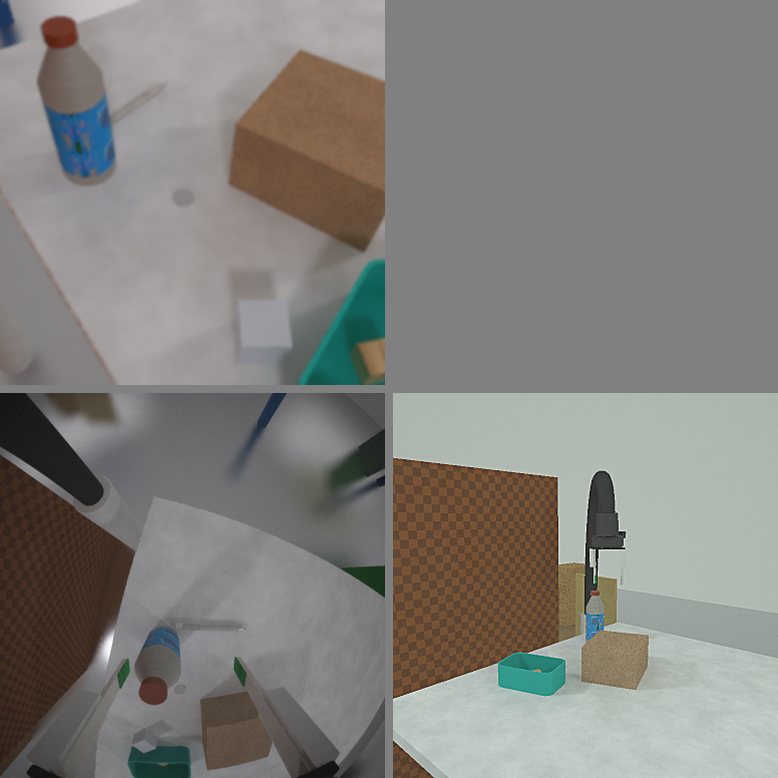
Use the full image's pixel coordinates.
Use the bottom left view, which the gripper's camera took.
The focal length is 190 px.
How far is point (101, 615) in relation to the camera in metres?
1.120

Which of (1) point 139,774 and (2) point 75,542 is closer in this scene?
(1) point 139,774

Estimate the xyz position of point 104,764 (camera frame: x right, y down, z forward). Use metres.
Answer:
(-0.257, 0.558, 0.346)

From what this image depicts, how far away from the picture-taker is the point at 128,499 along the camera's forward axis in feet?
3.641

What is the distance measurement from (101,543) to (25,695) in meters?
0.825

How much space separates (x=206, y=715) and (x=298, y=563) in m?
0.366

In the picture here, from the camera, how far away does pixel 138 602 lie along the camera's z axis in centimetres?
34.2

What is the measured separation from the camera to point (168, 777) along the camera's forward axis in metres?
0.314

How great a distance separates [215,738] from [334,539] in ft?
5.498

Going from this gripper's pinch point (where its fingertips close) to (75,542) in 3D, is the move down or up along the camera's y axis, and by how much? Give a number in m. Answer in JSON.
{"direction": "up", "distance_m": 0.245}

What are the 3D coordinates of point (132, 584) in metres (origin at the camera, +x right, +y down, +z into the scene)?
(-0.111, -0.001, 0.340)

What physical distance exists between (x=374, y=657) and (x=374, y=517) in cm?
195.2

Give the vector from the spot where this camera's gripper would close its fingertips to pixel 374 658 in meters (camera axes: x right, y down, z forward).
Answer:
(0.666, 0.188, 0.266)

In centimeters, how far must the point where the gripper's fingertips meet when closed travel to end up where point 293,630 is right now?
32.6

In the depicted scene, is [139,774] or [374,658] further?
[374,658]

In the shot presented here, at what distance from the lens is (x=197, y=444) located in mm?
1136

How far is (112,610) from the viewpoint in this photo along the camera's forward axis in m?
1.126

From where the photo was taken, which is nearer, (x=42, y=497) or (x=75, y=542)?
(x=42, y=497)

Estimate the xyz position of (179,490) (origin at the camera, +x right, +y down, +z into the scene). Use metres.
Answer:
(-0.079, -0.630, 1.138)

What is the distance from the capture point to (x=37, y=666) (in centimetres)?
51.4

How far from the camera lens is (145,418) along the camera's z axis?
1.088 m

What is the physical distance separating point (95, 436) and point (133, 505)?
31.73 inches

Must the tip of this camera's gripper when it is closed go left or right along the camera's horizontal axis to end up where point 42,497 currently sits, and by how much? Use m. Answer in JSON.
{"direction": "left", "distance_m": 0.413}

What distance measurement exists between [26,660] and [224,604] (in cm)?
68.9

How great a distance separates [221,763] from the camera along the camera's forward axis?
0.274 meters
